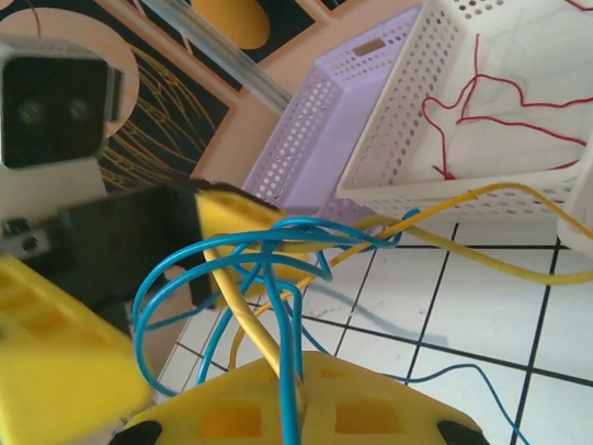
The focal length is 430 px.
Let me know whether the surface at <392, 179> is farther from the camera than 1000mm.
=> no
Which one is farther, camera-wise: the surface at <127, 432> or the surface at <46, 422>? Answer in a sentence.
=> In terms of distance to the camera, between the surface at <127, 432> and the surface at <46, 422> the larger belongs to the surface at <46, 422>.
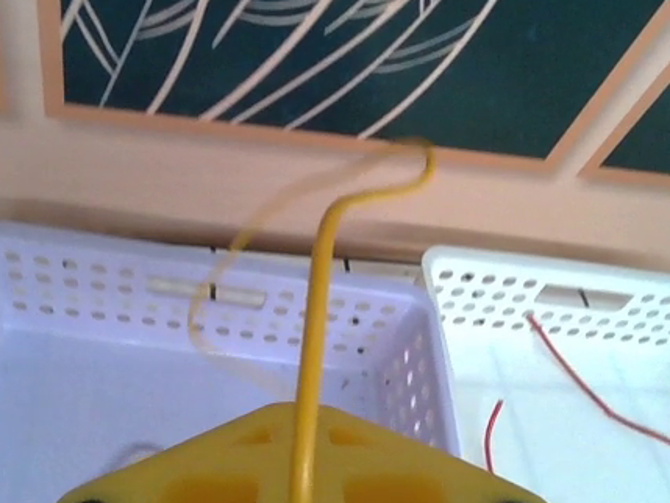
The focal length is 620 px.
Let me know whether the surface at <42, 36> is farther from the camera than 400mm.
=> no
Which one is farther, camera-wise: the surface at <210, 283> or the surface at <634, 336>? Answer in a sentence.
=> In terms of distance to the camera, between the surface at <210, 283> and the surface at <634, 336> the larger belongs to the surface at <634, 336>.
